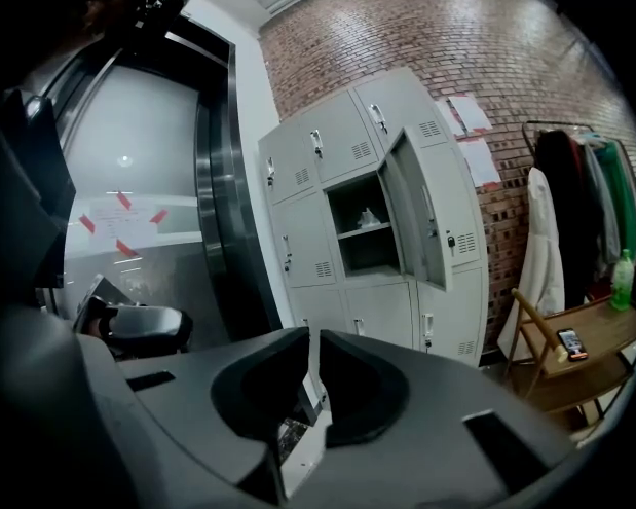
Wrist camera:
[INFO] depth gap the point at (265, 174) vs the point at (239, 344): 28.6 in
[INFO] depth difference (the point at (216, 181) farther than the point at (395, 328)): 5.4 in
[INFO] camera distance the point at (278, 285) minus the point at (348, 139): 10.2 in
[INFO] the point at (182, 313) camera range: 3.9 in
